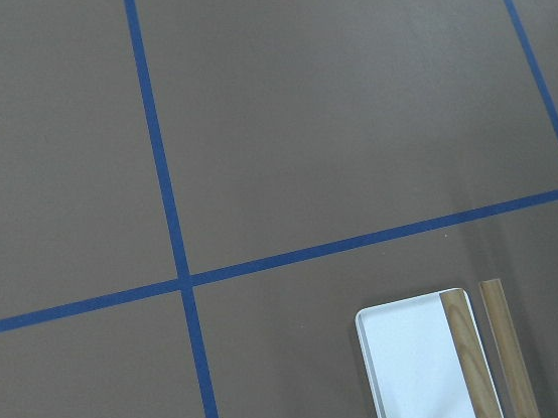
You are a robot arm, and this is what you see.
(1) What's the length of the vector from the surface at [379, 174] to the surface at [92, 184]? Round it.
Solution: around 10 inches
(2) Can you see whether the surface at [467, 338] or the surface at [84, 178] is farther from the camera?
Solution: the surface at [84, 178]
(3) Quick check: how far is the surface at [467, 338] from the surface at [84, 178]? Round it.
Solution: around 13 inches
